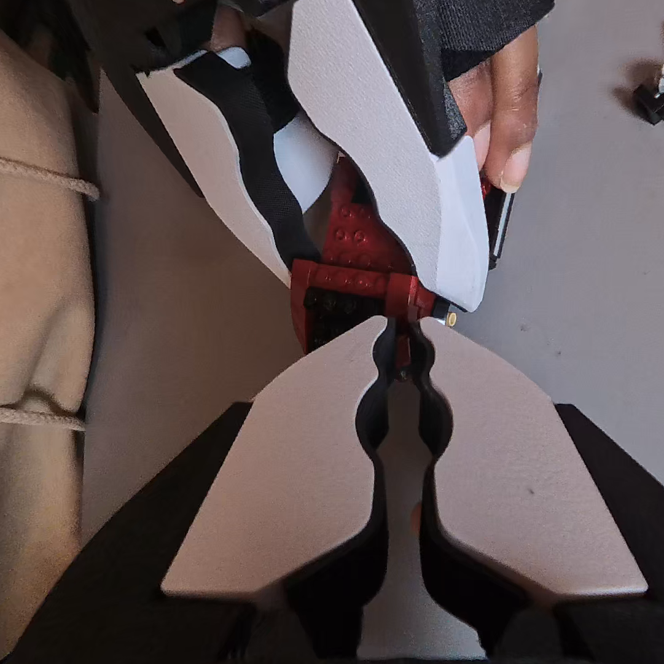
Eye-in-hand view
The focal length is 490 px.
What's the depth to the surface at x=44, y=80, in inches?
12.6
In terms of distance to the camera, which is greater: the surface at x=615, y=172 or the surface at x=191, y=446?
surface at x=615, y=172
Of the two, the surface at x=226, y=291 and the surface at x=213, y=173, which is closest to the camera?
surface at x=213, y=173
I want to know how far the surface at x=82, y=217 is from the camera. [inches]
11.8
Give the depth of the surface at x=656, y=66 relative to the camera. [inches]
5.6
